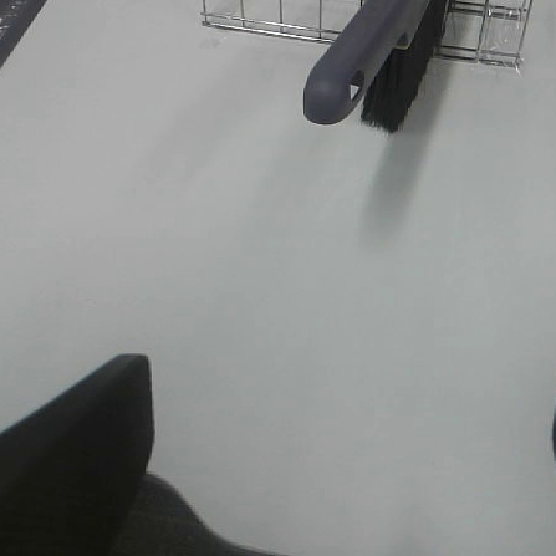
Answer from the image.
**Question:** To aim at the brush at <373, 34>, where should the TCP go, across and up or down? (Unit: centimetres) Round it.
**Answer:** Right 2 cm; up 5 cm

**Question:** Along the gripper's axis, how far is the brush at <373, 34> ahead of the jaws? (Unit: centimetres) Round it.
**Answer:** Around 28 cm

